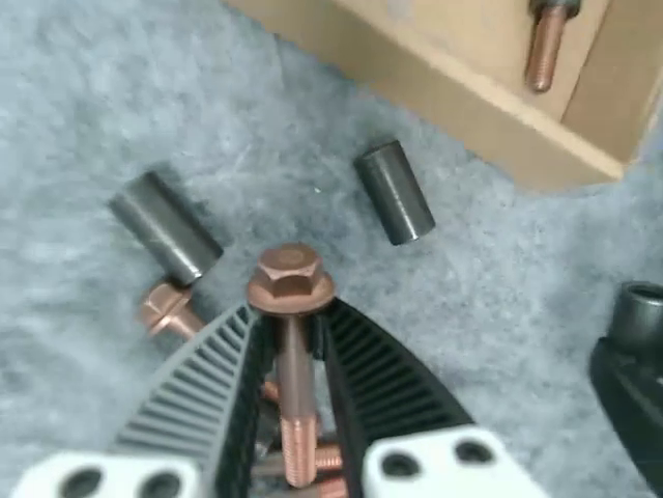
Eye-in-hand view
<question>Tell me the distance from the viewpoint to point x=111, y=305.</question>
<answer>about 154 mm</answer>
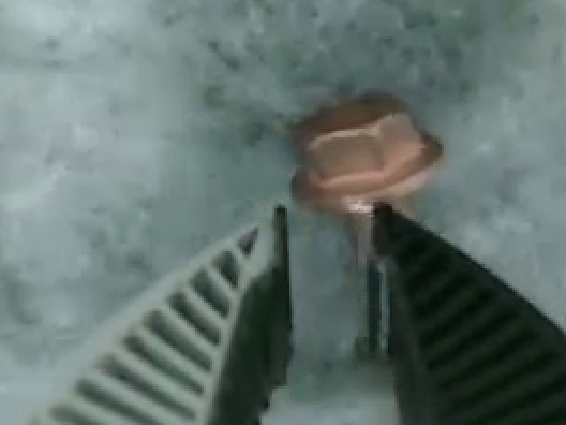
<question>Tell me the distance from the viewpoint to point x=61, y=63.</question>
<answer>about 140 mm</answer>
